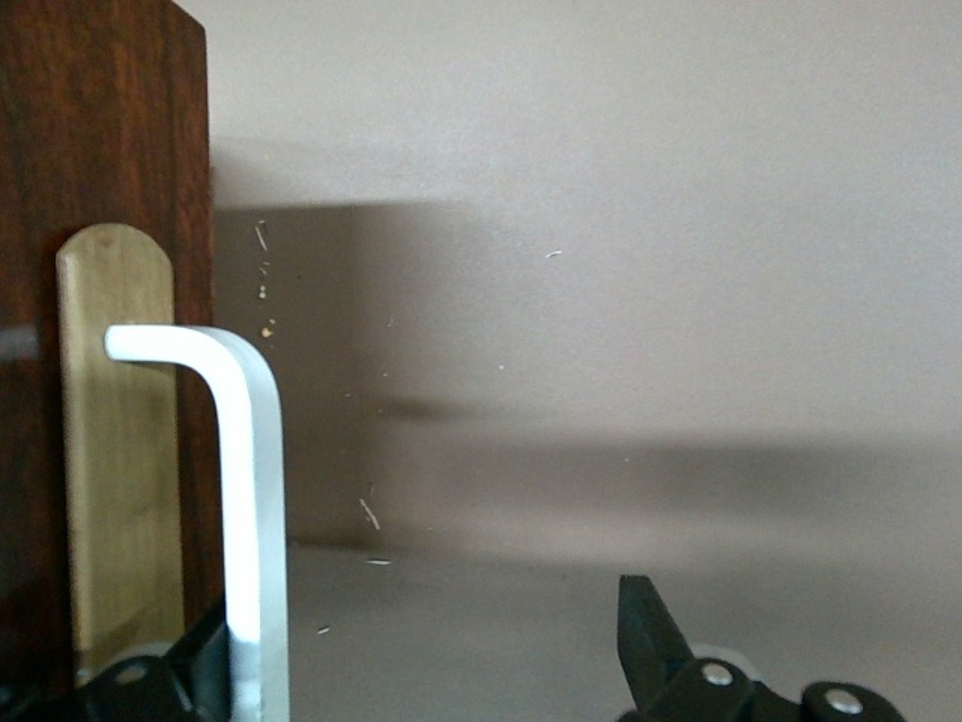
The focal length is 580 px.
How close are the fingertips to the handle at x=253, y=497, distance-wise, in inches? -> Roughly 2.7 in
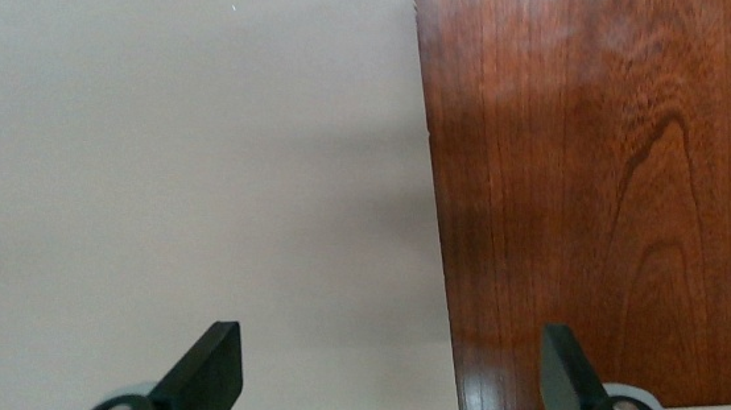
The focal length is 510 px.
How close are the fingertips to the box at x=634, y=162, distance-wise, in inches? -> Roughly 9.1 in
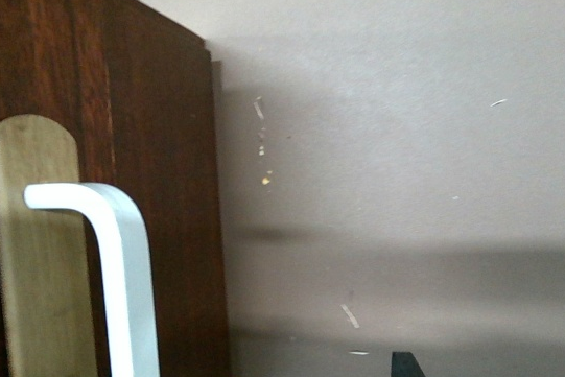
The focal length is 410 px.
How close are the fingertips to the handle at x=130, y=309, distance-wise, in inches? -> Roughly 2.8 in
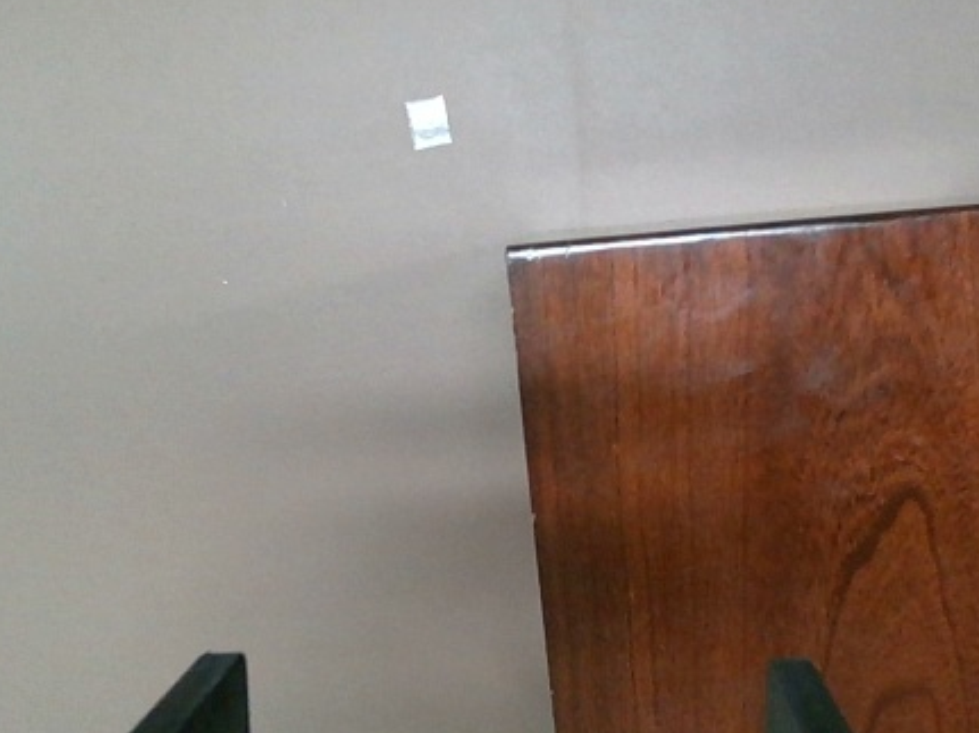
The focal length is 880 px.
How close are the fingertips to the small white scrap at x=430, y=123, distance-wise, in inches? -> Roughly 17.2 in
